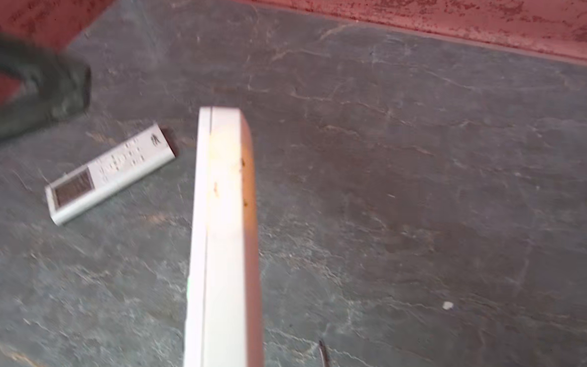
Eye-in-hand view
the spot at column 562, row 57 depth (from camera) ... 16.7 in
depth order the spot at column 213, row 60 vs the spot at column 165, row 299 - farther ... the spot at column 213, row 60
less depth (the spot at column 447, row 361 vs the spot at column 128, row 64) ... the spot at column 447, row 361
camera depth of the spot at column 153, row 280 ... 11.8 in
